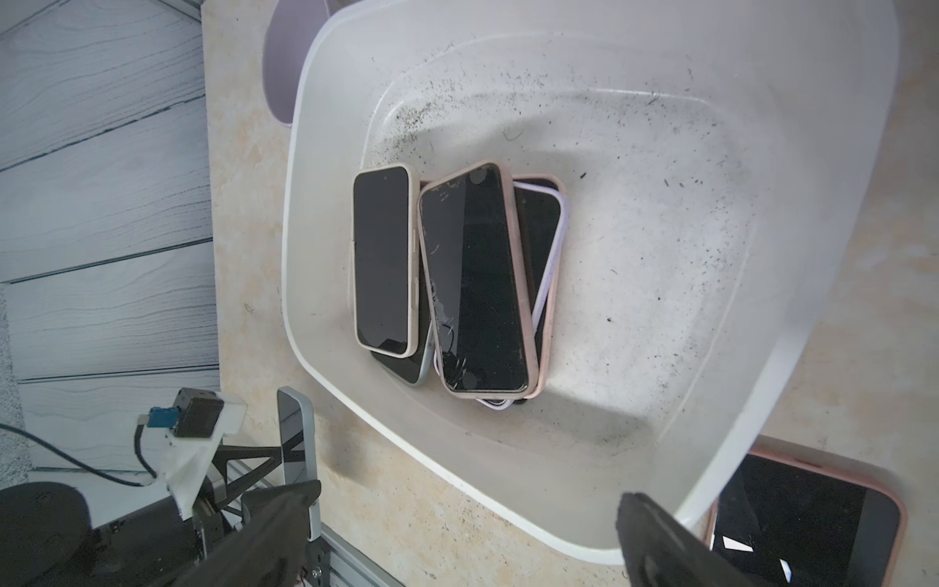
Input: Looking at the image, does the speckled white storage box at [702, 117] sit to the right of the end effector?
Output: Yes.
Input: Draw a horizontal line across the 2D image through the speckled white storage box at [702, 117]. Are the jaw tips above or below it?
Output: Below.
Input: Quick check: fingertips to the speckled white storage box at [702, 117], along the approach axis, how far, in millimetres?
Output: 157 mm.
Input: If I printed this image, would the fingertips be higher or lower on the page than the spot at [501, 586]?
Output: Higher.
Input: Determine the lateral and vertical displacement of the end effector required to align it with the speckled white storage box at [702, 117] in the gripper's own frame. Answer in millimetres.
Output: 138 mm to the right / 95 mm up.
